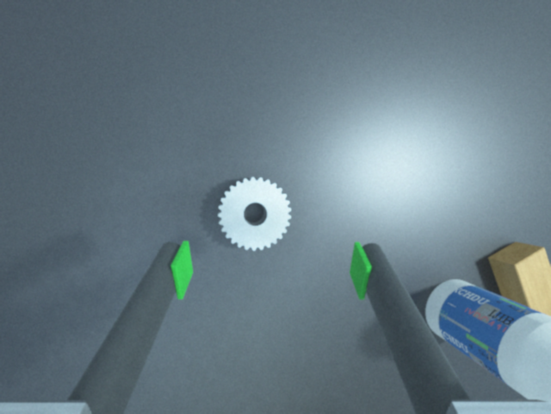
Is the tool tip closer to the gear or the bottle?
=> the gear
Must the end effector translate rightward to align with point (221, 162)? Answer yes or no.
=> no
How close are the fingertips to the block, distance-wise?
=> 23.3 cm
What is the forward (approach-axis) distance from the jaw tips to point (221, 162)?
=> 9.9 cm
Determine, in the wrist camera frame, whether the TCP must shift up or down to point straight at point (5, 144).
=> up
What's the lateral misalignment of point (5, 144) relative to the jaws?
=> 16.8 cm to the left
